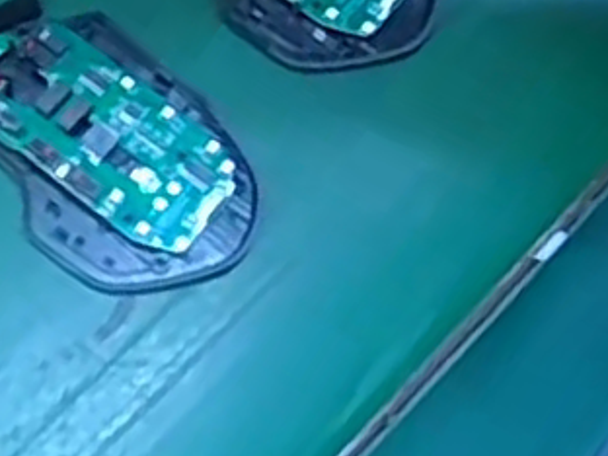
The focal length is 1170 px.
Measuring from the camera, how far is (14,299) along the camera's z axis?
371mm

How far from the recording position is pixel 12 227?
379 millimetres

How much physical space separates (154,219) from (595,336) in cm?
15.5

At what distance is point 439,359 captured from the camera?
0.403 meters

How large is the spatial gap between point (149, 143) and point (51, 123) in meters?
0.033

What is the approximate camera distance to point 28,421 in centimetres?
36.1

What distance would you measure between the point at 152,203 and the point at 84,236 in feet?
0.082

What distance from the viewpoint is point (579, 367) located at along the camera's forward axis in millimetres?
417

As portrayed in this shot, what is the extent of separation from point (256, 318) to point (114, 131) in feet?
0.254

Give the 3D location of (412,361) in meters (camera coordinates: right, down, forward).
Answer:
(0.034, 0.043, 0.401)

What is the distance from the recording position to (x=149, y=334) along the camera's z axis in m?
0.376

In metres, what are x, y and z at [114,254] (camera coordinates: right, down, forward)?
(-0.062, 0.009, 0.380)

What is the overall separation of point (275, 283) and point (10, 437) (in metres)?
0.099

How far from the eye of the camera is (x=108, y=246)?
1.248 feet

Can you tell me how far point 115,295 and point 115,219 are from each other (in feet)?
0.081

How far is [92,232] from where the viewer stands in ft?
1.250

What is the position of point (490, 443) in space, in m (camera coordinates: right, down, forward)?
(0.057, 0.068, 0.396)

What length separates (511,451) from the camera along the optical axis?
397 mm
